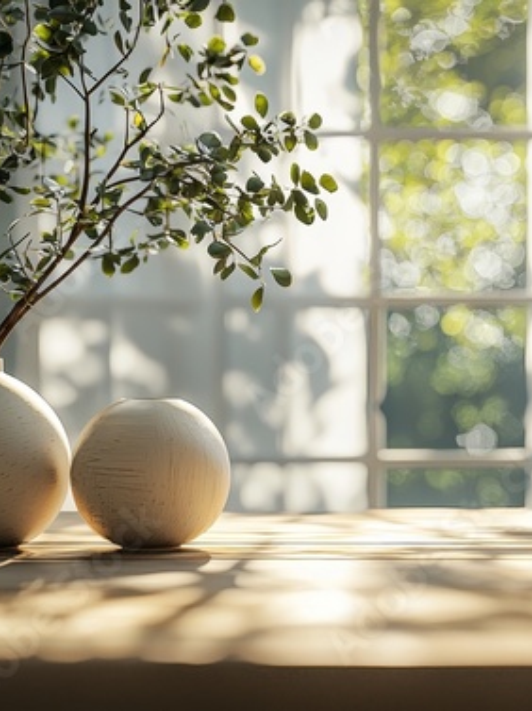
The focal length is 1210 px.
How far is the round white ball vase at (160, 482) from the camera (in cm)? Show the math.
Opposite edges: (70, 473), (230, 473)
Real span ≈ 18.4 cm
Apparent span = 230 - 70 = 160 px
Distance from the camera = focal length · real span / apparent span = 1210 · 18.4 / 160 = 139.2 cm
